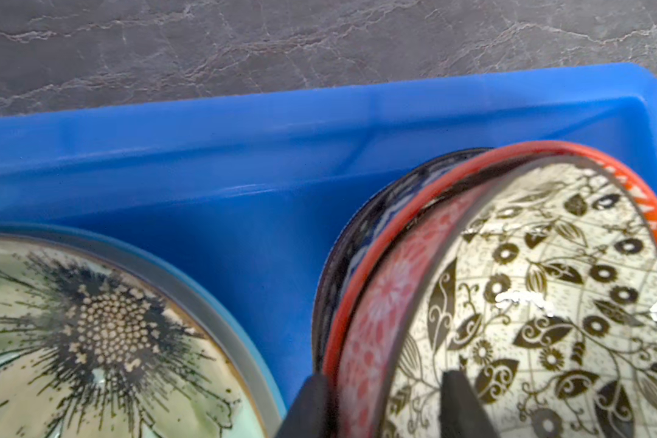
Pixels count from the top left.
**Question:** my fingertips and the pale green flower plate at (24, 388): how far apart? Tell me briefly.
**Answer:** 4.9 in from the fingertips.

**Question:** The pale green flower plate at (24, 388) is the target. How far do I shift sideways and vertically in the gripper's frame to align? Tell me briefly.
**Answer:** It's 4.6 in to the left and 1.4 in down.

